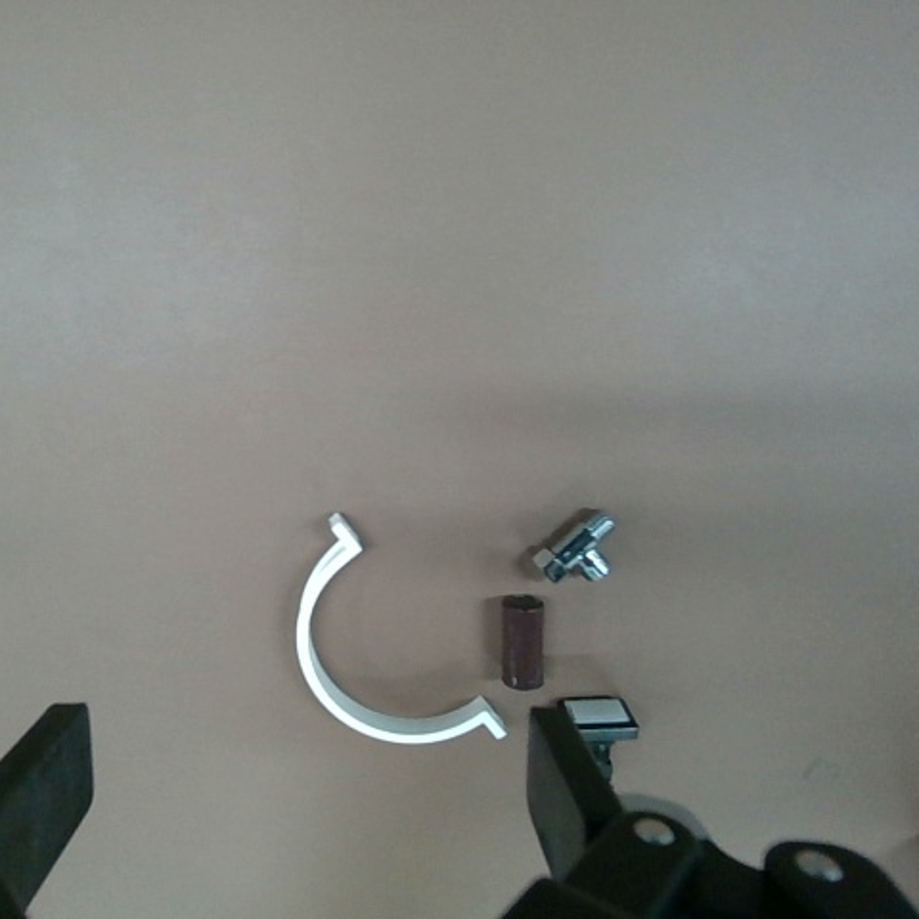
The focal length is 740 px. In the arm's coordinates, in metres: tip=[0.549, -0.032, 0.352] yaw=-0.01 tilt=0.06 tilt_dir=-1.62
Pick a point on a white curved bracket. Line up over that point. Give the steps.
White curved bracket: pixel (381, 726)
Going straight down, the gripper lands at: (343, 483)
Error right in the image ~ 0.025 m
Error up in the image ~ -0.177 m
Image right, in the arm's axes = (cos(yaw), sin(yaw)) = (cos(-0.01), sin(-0.01)) = (1.000, -0.010)
Image up, in the arm's axes = (-sin(yaw), cos(yaw)) = (0.010, 1.000)
Move = error right * image right + error up * image up = 0.025 * (1.000, -0.010) + (-0.177) * (0.010, 1.000) = (0.023, -0.177) m
Target = tip + move = (0.549, -0.032) + (0.023, -0.177) = (0.572, -0.209) m
Length of the move = sqrt(0.023**2 + (-0.177)**2) = 0.178 m
Lined up already (within 0.02 m)? 0.178 >= 0.02, so no
